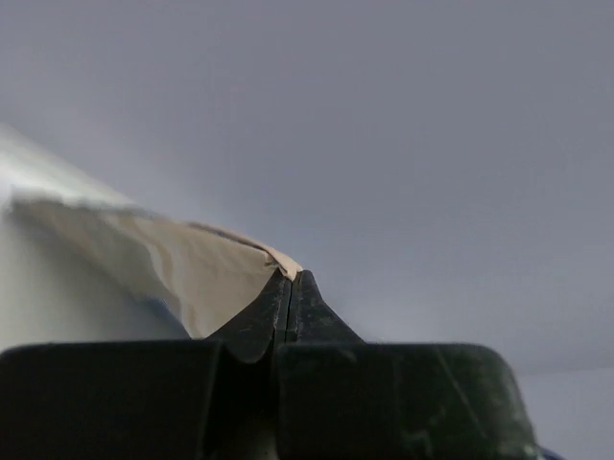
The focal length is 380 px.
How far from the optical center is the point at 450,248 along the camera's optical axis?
1.731 feet

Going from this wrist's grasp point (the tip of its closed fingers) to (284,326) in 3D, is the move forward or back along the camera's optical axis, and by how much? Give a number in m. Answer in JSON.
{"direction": "back", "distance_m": 0.061}

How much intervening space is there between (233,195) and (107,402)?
0.472m

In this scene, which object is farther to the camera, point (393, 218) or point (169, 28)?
point (393, 218)

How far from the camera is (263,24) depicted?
316 mm

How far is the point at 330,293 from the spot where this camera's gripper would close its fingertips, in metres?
0.531

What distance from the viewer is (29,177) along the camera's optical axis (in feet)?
1.347

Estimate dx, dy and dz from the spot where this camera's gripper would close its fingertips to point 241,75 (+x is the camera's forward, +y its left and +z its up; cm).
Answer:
(20.6, 5.9, 16.9)

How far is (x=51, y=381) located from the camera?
3.2cm

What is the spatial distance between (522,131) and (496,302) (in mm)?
357

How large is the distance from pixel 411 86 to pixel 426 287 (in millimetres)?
368

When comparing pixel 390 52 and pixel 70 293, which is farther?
pixel 70 293

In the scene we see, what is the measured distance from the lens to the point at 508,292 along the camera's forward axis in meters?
0.602

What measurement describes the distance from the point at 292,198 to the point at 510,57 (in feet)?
0.911

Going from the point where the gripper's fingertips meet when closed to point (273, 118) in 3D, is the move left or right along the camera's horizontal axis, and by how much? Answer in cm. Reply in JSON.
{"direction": "left", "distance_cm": 3.1}

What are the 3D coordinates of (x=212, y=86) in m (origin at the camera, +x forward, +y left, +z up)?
(0.369, 0.096, 0.147)

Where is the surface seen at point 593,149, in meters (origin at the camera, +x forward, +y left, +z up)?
(0.373, -0.285, 0.087)

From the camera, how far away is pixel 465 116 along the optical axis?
0.362 m

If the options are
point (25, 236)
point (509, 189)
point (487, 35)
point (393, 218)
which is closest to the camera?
point (487, 35)

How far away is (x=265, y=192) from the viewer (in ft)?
1.576

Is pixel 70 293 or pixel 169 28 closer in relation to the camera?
pixel 169 28

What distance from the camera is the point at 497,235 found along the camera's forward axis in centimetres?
49.4

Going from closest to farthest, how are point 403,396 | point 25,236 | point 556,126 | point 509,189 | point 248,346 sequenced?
1. point 403,396
2. point 248,346
3. point 556,126
4. point 25,236
5. point 509,189

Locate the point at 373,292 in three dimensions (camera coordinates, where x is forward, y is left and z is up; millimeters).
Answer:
(651, -111, -99)

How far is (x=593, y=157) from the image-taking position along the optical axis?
1.250 feet

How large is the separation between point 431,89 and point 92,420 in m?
0.372

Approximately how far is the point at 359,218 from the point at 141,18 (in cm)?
32.3
